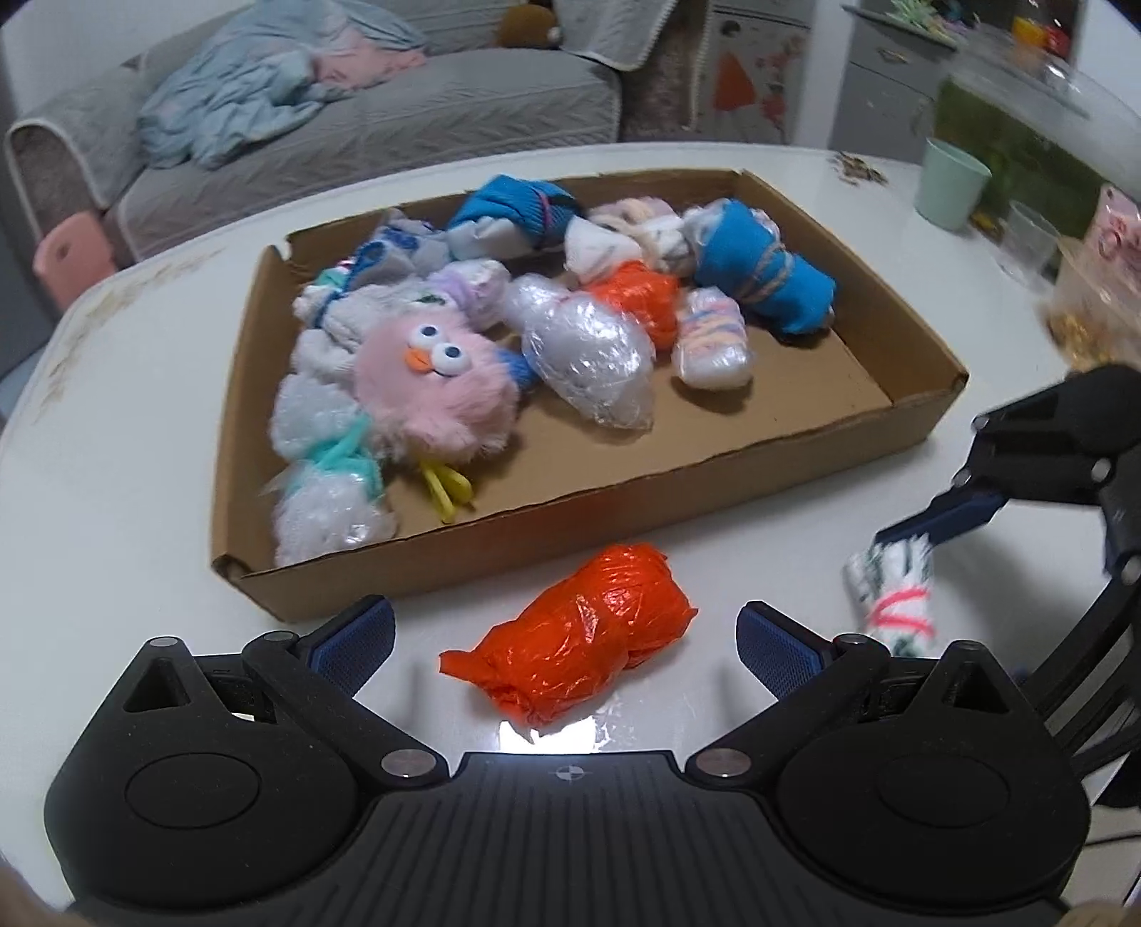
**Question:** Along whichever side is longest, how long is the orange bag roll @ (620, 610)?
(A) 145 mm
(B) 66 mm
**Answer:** B

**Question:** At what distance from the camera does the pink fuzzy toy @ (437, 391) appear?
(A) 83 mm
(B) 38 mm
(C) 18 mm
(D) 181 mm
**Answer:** D

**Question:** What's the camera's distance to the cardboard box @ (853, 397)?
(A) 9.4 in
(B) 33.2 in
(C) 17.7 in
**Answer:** A

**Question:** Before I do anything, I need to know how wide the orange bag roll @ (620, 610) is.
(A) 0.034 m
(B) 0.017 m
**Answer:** A

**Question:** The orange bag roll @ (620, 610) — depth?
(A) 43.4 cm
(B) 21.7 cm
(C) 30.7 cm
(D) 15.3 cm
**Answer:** D

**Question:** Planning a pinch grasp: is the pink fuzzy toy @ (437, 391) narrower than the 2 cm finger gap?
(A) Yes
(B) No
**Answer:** B

